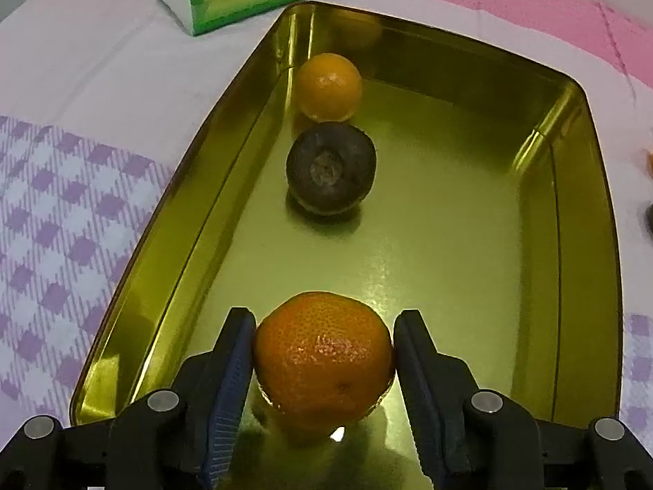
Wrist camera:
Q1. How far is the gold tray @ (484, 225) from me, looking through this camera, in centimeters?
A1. 20.5 cm

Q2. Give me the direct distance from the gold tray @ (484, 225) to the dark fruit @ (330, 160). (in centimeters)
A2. 8.6 cm

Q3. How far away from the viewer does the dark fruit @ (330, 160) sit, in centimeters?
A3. 18.5 cm

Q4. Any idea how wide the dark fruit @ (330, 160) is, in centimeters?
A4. 3.9 cm

